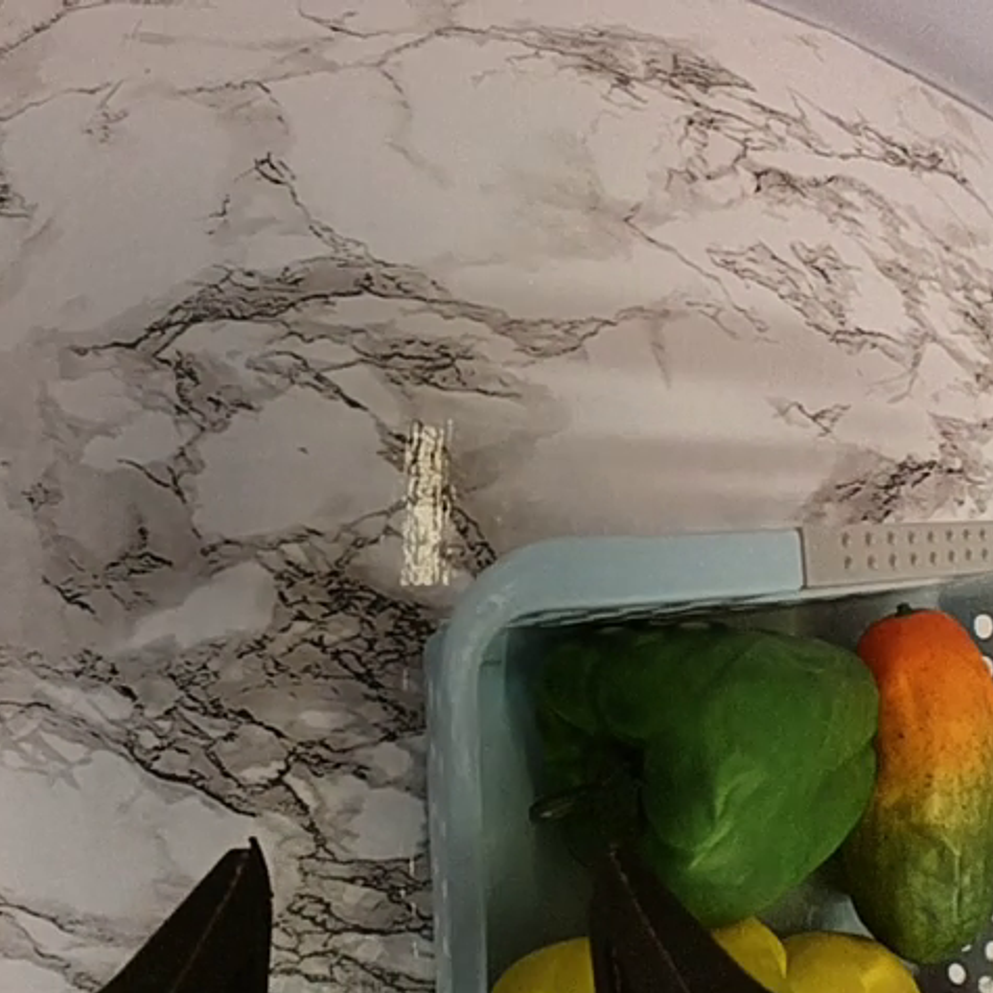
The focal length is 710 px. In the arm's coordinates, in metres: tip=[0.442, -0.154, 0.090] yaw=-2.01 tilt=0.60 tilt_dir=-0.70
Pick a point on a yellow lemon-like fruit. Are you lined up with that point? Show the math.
Yellow lemon-like fruit: pixel (557, 973)
Spot straight below the gripper: (373, 767)
Offset right in the image ~ 0.036 m
Offset up in the image ~ -0.043 m
Image right, in the arm's axes = (cos(yaw), sin(yaw)) = (cos(-2.01), sin(-2.01)) = (-0.425, -0.905)
Image up, in the arm's axes = (-sin(yaw), cos(yaw)) = (0.905, -0.425)
Move = offset right * image right + offset up * image up = 0.036 * (-0.425, -0.905) + (-0.043) * (0.905, -0.425) = (-0.054, -0.014) m
Goal = tip + move = (0.442, -0.154) + (-0.054, -0.014) = (0.388, -0.168) m
Length of the move = sqrt((-0.054)**2 + (-0.014)**2) = 0.056 m
Lined up (within 0.02 m)? 0.056 >= 0.02, so no
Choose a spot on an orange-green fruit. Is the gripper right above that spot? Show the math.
Orange-green fruit: pixel (922, 851)
Spot straight below the gripper: (373, 767)
Offset right in the image ~ 0.145 m
Offset up in the image ~ -0.034 m
Image right, in the arm's axes = (cos(yaw), sin(yaw)) = (cos(-2.01), sin(-2.01)) = (-0.425, -0.905)
Image up, in the arm's axes = (-sin(yaw), cos(yaw)) = (0.905, -0.425)
Move = offset right * image right + offset up * image up = 0.145 * (-0.425, -0.905) + (-0.034) * (0.905, -0.425) = (-0.092, -0.117) m
Goal = tip + move = (0.442, -0.154) + (-0.092, -0.117) = (0.350, -0.271) m
Length of the move = sqrt((-0.092)**2 + (-0.117)**2) = 0.149 m
Lined up (within 0.02 m)? 0.149 >= 0.02, so no
